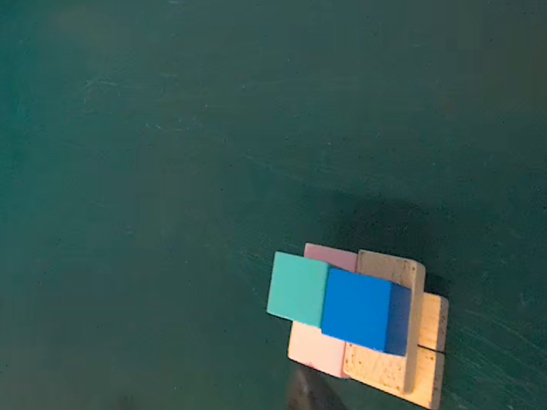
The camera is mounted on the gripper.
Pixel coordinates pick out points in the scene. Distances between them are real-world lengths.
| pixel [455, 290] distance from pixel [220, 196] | 0.16m. |
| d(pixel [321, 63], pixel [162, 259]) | 0.18m. |
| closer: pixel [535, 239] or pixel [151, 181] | Pixel [535, 239]. |
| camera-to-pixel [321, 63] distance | 0.38m. |
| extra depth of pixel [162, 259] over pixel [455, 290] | 0.09m. |
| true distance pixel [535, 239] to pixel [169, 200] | 0.23m. |
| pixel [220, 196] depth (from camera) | 0.40m. |
